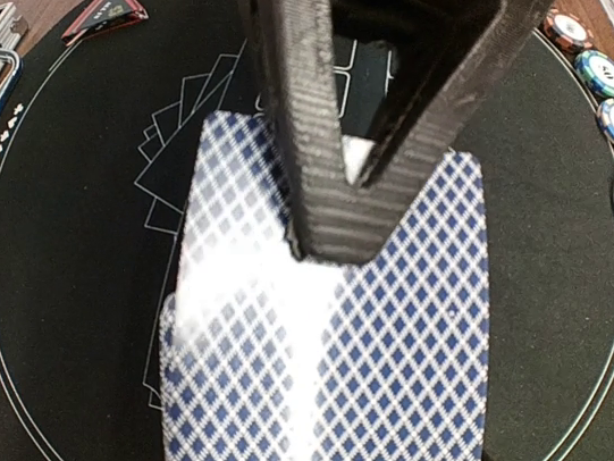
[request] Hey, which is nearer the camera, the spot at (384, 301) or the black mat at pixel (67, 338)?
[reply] the spot at (384, 301)
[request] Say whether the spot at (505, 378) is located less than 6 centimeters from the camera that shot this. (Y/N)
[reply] N
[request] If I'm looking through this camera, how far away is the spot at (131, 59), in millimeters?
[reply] about 214 millimeters
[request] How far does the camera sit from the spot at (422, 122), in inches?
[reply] about 2.7 inches
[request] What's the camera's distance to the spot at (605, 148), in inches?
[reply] about 6.9 inches
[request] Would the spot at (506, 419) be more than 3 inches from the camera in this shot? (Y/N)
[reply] Y
